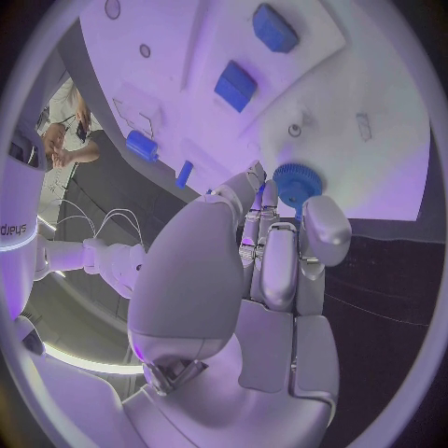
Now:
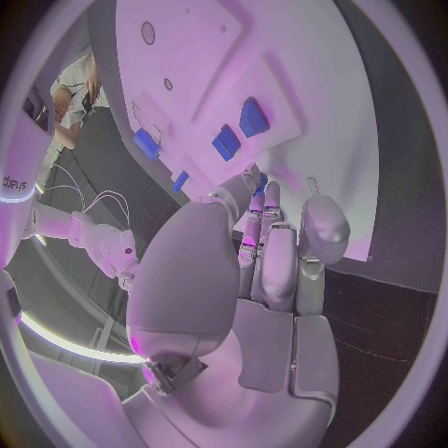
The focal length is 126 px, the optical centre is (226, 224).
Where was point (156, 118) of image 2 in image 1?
[141, 105]
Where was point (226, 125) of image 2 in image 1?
[231, 62]
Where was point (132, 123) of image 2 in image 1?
[122, 128]
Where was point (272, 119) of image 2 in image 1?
[301, 27]
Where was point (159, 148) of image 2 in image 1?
[155, 146]
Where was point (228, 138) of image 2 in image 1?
[237, 77]
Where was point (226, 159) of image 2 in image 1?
[239, 108]
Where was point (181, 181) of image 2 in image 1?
[185, 174]
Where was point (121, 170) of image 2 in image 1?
[129, 187]
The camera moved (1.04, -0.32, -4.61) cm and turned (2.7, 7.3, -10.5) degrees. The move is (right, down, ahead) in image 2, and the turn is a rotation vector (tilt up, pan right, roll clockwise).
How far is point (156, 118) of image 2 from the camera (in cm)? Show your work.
Same point in image 1: (141, 105)
Lens distortion: too large to triangulate
Depth: about 14.9 cm
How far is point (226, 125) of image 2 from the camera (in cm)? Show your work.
Same point in image 1: (231, 62)
Lens distortion: too large to triangulate
Depth: about 10.6 cm
